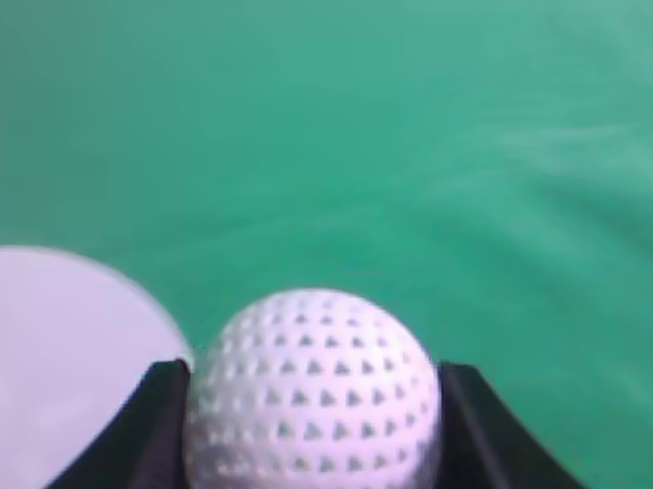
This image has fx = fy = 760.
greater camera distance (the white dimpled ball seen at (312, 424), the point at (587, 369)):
the point at (587, 369)
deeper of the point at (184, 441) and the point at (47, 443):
the point at (47, 443)
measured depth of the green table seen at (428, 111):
26.8 cm
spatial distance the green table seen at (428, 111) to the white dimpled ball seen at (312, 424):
18.5 cm
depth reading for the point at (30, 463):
24.7 cm
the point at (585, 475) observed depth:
27.0 cm
